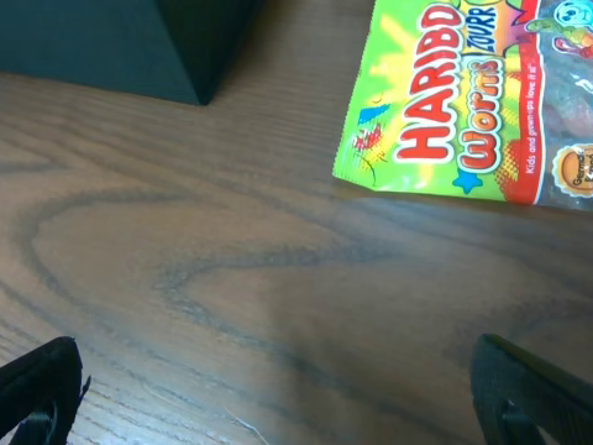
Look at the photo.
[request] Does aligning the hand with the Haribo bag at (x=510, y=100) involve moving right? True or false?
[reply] true
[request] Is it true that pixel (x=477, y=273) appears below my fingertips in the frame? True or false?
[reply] False.
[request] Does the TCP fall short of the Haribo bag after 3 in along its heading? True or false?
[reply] true
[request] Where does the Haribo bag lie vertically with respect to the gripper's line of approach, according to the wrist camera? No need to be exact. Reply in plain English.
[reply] Seen from the wrist camera, the Haribo bag sits off the gripper axis vertically, at 2 in up.
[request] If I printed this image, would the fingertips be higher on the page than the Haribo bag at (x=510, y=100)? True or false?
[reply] False.
